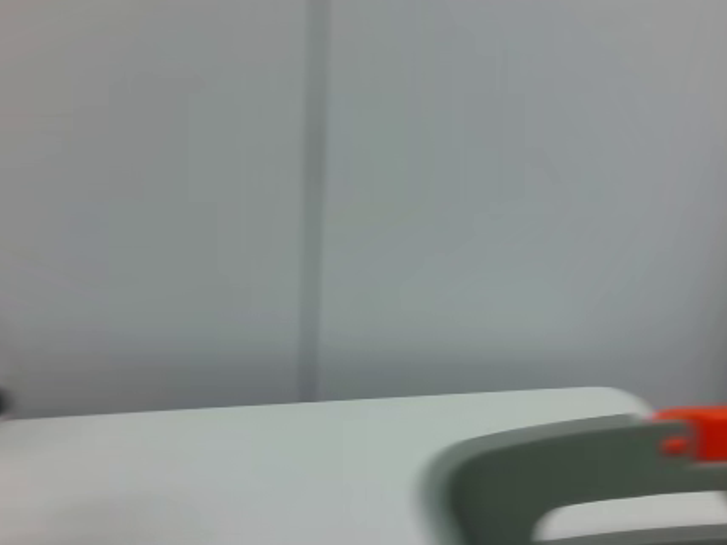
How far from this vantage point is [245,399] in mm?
811

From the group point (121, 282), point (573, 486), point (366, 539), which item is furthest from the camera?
point (121, 282)

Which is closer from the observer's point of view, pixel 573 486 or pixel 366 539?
pixel 573 486

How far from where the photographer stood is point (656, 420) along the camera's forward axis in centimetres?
43.4

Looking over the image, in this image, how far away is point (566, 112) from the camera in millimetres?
738

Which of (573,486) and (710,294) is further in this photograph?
(710,294)

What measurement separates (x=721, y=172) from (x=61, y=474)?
1.716ft

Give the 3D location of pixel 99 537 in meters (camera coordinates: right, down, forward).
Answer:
(-0.162, 0.163, 0.628)

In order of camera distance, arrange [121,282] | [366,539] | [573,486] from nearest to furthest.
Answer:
1. [573,486]
2. [366,539]
3. [121,282]

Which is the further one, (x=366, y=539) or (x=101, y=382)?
(x=101, y=382)

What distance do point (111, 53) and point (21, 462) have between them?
0.279m

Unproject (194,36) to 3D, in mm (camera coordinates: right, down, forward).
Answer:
(-110, -154, 672)

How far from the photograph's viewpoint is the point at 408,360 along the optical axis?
81.8cm

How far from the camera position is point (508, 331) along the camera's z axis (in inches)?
32.26

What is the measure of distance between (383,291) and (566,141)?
0.570ft

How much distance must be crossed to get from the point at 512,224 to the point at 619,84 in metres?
0.125

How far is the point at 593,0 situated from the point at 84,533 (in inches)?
18.91

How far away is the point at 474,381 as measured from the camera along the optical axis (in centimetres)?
83.6

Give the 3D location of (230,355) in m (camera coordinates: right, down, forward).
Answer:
(-0.103, 0.064, 0.790)

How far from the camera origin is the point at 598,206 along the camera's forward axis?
77.9cm

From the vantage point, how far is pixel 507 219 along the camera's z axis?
772 millimetres

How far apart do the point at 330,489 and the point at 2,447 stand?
22.9 centimetres

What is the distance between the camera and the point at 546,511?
0.434 meters
